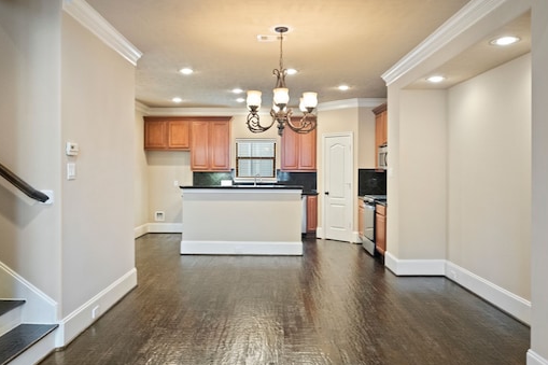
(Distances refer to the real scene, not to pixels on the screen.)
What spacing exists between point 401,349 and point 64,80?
3.24 metres

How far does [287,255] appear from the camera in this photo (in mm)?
6355

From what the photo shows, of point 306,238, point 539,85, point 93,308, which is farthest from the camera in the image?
point 306,238

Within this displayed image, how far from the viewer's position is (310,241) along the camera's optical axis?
7696mm

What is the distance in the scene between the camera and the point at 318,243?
745cm

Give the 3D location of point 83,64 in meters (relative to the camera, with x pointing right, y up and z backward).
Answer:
(-1.58, 0.98, -3.29)

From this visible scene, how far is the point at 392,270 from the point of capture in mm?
5318

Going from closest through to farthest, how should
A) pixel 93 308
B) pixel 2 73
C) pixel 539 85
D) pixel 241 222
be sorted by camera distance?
1. pixel 539 85
2. pixel 2 73
3. pixel 93 308
4. pixel 241 222

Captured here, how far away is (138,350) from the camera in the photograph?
2.97 metres

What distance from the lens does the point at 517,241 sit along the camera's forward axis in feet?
12.2

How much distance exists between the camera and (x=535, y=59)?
8.20 feet

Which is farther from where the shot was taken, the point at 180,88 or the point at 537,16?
the point at 180,88

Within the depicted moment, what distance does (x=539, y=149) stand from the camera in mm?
2449

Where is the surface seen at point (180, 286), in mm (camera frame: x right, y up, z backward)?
(-1085, -1207, -4628)

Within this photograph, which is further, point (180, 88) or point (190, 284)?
point (180, 88)

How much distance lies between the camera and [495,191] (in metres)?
4.05

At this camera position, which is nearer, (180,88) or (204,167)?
(180,88)

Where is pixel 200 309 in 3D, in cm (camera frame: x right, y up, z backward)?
(-71, -123, -386)

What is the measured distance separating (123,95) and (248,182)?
4694 millimetres

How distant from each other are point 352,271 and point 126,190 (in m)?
3.06

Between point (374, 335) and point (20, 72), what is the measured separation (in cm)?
340

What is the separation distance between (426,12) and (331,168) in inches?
185

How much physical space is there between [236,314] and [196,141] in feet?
17.6
